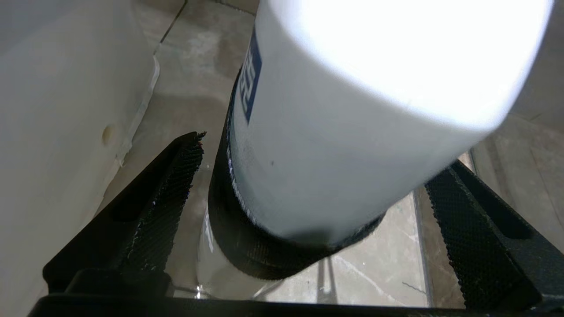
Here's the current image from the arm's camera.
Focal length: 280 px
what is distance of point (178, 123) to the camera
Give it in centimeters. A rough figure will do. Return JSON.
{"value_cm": 29}
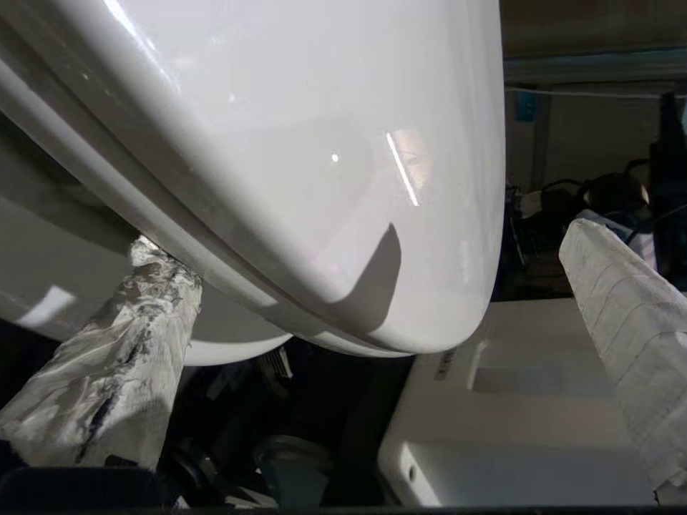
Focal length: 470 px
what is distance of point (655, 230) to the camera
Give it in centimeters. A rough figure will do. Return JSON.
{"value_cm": 58}
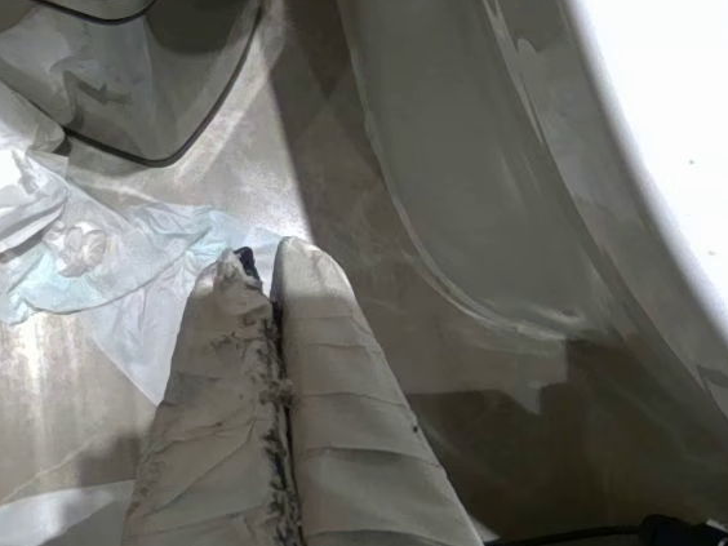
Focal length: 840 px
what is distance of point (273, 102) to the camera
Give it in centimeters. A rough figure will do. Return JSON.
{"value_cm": 68}
